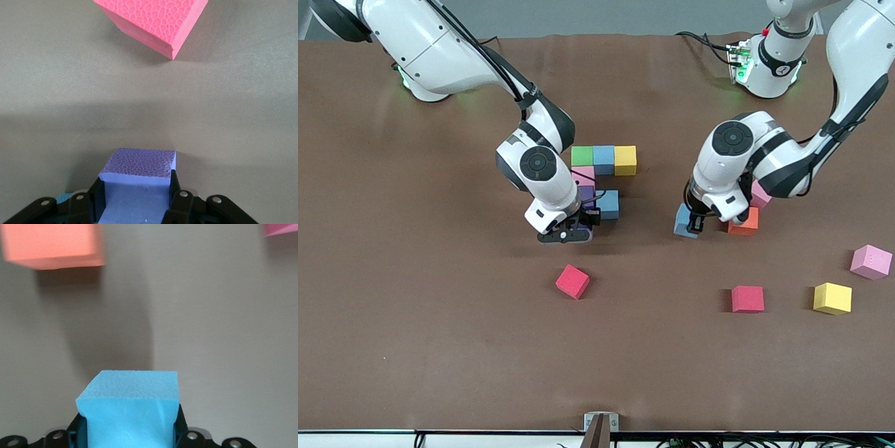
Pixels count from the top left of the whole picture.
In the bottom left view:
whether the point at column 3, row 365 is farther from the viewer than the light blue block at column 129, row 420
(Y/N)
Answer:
Y
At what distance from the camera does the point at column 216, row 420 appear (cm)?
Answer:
around 25.0 centimeters
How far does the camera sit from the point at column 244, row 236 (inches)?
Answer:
around 8.8 inches
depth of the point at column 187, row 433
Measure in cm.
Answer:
around 11.9 centimeters
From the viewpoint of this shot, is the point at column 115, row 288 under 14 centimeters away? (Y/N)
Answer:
N
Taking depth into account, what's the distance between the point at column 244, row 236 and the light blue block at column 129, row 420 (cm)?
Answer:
around 19.7 centimeters
